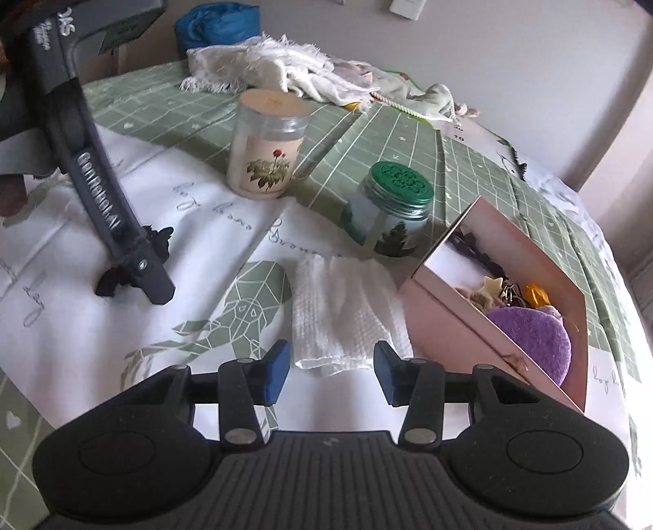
What's the depth to pixel (553,375)? Round it.
19 cm
What's the depth to pixel (308,40)? Round it.
116 cm
What's the depth to pixel (390,39)? Round it.
107 cm
What's the depth to pixel (248,18)? Round it.
96 cm
What's the depth to pixel (223,244)? Round it.
25 cm
